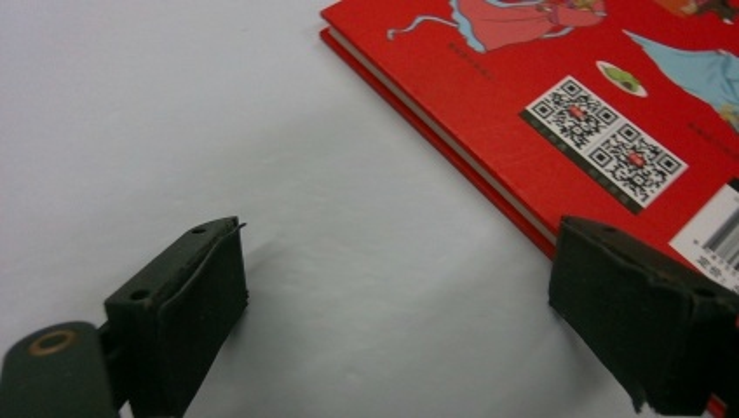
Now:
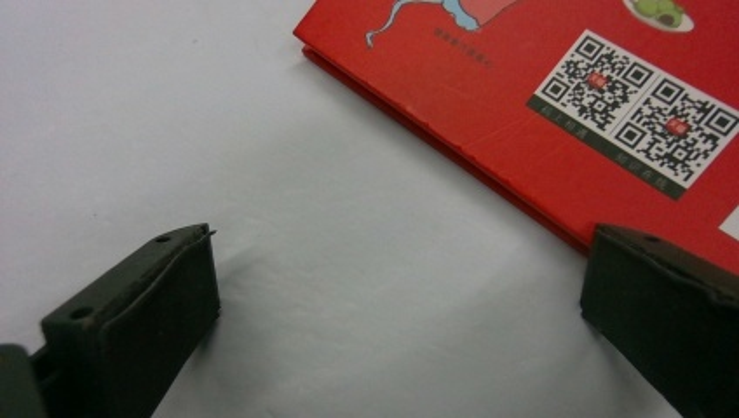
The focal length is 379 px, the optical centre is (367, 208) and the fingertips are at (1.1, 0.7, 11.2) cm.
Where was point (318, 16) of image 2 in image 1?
[347, 6]
